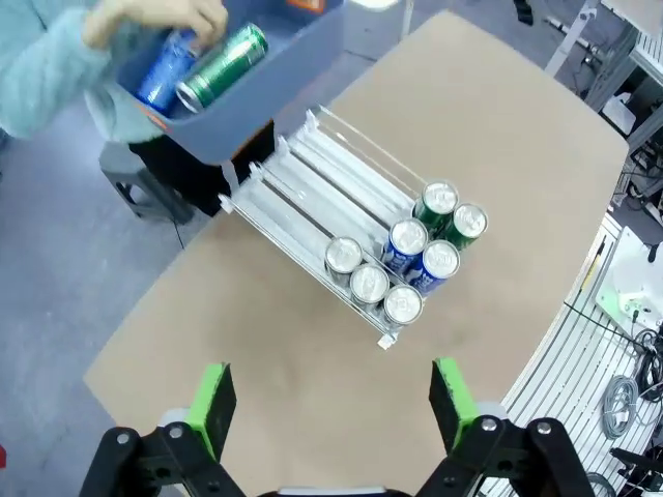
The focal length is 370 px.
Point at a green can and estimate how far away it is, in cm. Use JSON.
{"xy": [229, 62], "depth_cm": 42.1}
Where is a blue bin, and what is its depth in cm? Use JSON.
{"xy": [305, 38], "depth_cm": 41.1}
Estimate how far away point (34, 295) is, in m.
1.491
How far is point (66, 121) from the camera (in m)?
1.796
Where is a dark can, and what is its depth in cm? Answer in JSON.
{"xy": [408, 235], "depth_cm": 48.9}
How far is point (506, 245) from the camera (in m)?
0.631
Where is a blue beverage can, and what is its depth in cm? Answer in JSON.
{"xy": [176, 59], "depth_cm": 39.5}
